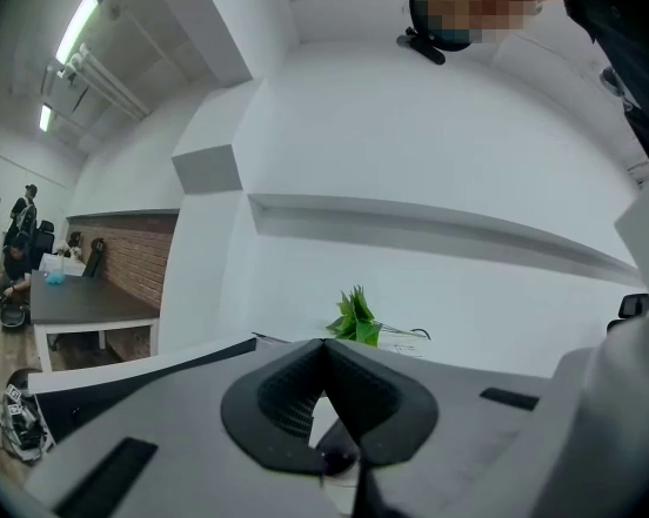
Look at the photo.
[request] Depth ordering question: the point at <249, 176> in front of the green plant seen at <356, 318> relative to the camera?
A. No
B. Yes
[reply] A.
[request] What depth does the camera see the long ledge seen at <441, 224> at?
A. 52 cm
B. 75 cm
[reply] B.
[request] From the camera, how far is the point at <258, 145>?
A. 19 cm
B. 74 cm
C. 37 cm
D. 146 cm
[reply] B.
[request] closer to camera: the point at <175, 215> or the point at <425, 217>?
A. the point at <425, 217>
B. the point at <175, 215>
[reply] A.
